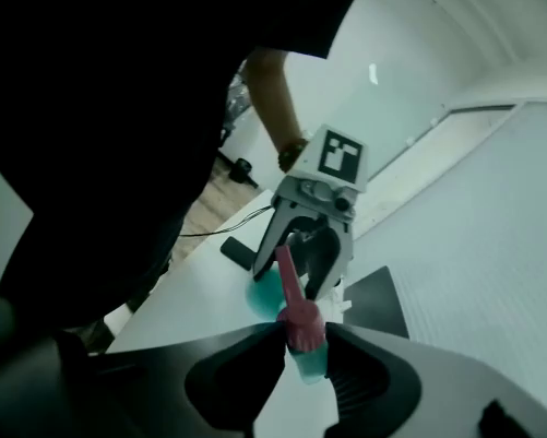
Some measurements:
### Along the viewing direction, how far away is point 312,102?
1589 millimetres.

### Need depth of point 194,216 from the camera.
1585 millimetres.

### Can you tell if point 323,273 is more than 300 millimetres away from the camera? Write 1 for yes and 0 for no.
0

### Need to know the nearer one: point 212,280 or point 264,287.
Point 264,287.

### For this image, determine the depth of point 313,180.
178 millimetres.

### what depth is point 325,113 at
1585 millimetres.

